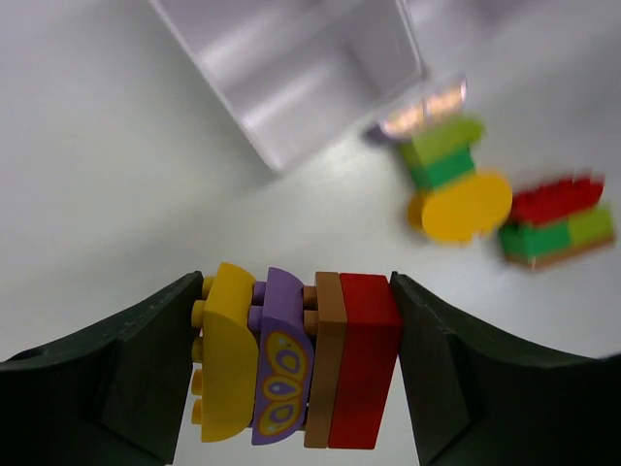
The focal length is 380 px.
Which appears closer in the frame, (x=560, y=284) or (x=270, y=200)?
(x=270, y=200)

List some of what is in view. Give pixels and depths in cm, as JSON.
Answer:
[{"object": "tray", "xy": [320, 108], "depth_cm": 25.9}]

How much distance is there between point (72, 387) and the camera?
0.067m

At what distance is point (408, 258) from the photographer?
0.279 m

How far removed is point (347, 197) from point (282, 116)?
0.072 m

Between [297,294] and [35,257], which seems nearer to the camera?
[297,294]

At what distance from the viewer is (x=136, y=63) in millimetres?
250

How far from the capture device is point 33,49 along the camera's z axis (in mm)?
245

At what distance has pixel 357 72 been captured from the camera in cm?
25.7

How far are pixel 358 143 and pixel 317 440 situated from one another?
0.621 ft

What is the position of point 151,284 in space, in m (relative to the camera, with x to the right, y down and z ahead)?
(-0.115, 0.036, 0.268)

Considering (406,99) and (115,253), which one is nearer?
(406,99)

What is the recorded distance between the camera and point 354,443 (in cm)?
14.8

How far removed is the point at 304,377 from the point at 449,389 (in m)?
0.062

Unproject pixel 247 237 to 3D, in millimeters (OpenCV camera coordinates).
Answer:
(-47, 3, 269)

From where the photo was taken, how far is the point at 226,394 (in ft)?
0.441

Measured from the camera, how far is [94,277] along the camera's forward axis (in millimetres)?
265

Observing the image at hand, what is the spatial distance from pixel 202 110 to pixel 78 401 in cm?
22.2
